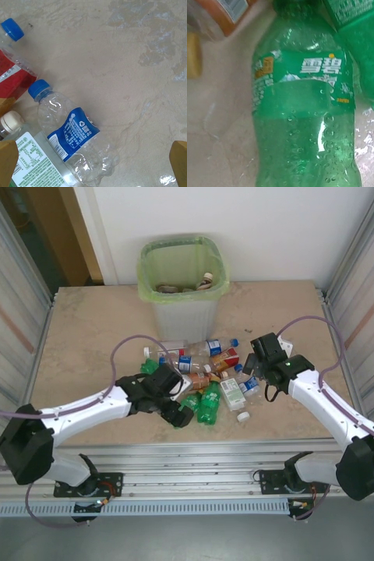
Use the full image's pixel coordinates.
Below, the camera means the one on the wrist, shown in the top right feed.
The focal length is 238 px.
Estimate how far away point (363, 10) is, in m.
0.123
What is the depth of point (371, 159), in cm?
18.2
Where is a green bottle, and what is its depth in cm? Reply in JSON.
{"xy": [304, 147], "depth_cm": 12.2}
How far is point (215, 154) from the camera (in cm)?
17.1
